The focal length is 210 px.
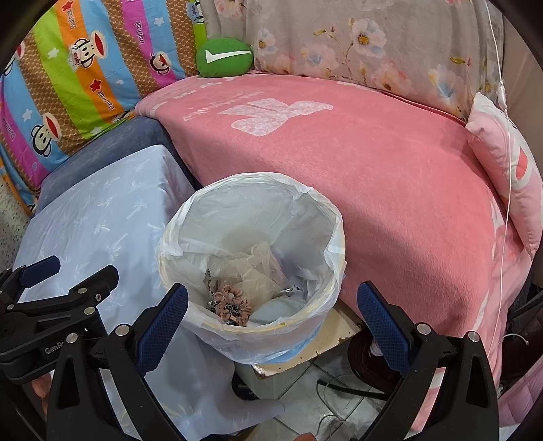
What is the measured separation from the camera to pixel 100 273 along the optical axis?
0.109m

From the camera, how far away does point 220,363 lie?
0.234m

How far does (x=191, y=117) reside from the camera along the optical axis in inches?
20.05

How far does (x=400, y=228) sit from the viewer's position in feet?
0.764

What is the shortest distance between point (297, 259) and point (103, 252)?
0.377m

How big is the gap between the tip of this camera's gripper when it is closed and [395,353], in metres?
0.083

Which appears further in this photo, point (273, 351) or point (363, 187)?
point (363, 187)

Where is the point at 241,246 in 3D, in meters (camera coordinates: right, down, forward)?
(-0.066, 0.037, 0.433)

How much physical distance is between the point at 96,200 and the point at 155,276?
1.059 feet

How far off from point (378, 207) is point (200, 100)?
27.41 inches

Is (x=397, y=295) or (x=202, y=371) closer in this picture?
(x=202, y=371)

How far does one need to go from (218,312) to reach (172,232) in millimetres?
150

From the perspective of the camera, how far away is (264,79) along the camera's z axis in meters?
0.785

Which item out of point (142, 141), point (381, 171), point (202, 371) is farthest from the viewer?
point (142, 141)

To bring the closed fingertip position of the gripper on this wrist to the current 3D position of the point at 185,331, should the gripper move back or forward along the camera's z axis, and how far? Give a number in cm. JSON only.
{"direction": "forward", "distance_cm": 7.3}

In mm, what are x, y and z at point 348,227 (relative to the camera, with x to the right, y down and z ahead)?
(106, -1, 283)

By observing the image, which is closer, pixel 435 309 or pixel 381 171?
pixel 435 309

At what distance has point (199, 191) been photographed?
0.316 metres

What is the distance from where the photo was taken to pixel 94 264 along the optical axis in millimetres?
253

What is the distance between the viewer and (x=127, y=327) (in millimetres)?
65

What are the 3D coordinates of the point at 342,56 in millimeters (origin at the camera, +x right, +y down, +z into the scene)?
(293, -729, 633)

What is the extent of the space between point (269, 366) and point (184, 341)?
25.0 cm

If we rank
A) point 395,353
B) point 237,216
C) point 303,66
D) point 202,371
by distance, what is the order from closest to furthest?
1. point 395,353
2. point 202,371
3. point 237,216
4. point 303,66

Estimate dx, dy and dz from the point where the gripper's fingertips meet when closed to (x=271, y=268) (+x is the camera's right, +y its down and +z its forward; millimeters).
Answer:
(-4, 41, 267)

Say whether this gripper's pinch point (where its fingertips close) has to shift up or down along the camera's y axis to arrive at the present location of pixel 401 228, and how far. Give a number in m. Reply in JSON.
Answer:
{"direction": "up", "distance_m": 0.036}

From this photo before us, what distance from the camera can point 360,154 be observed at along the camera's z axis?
330 mm

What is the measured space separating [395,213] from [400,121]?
1.221ft
